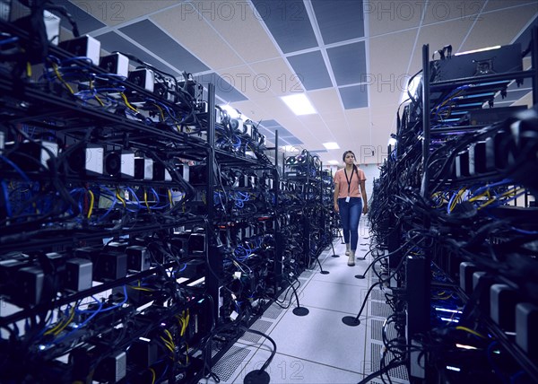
Tell me the distance between the ceiling tile at (196, 35) and the spot at pixel (359, 183). Answer in a sentence. That's roughly 2.38 metres.
Can you measure the spot at pixel (472, 70) to the spot at pixel (516, 61)? Tell me briefly. Around 0.21 metres.
Who is nearer to the camera, the ceiling tile at (196, 35) or the spot at pixel (377, 0)? Answer in a sentence. It's the spot at pixel (377, 0).
